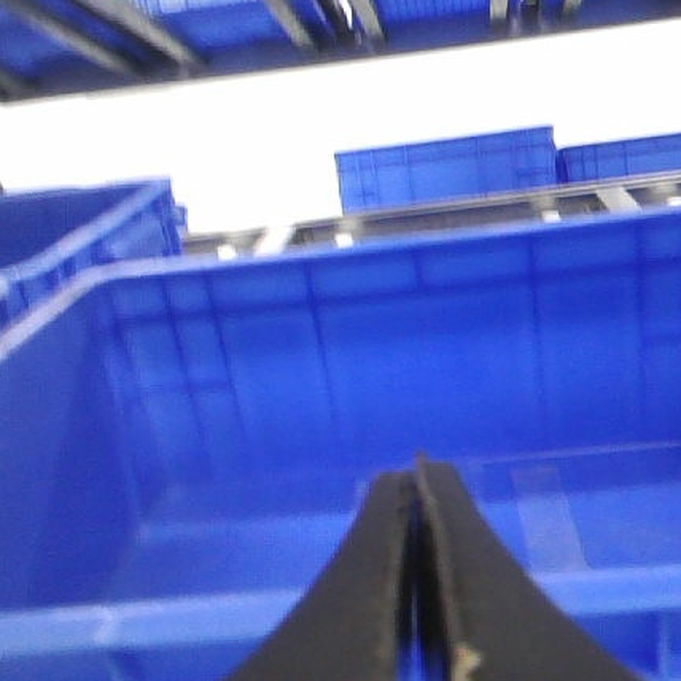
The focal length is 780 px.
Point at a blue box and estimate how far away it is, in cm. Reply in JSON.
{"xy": [476, 166], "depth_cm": 155.2}
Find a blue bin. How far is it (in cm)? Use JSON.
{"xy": [664, 396], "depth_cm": 51.4}
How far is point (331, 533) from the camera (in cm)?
48.8
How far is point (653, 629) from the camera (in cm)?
19.4
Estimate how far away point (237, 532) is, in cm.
49.9
